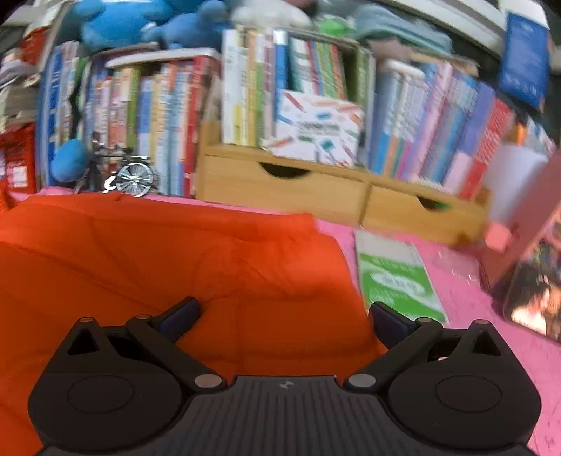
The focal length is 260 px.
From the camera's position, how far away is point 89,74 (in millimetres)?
286

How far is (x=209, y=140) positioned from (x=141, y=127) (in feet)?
0.469

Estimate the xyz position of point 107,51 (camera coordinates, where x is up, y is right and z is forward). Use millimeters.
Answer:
(313, -295, 271)

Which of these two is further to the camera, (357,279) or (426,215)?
(426,215)

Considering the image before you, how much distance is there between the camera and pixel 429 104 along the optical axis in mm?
323

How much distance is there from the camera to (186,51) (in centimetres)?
29.0

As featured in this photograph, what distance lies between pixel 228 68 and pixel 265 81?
66 mm

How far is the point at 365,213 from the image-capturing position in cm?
37.1

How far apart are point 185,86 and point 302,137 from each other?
0.201m

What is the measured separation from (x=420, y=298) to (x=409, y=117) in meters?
0.263

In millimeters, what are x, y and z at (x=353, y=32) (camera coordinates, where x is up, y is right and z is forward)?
(362, 118, 338)

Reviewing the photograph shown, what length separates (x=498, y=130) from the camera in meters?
0.325

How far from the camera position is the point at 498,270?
261mm

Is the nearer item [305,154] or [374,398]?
[374,398]

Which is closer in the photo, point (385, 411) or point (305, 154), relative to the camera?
point (385, 411)

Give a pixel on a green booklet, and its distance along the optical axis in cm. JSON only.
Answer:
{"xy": [396, 281], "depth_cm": 26.5}

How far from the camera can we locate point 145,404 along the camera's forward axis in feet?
0.137

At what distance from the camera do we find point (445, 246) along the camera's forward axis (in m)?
0.378
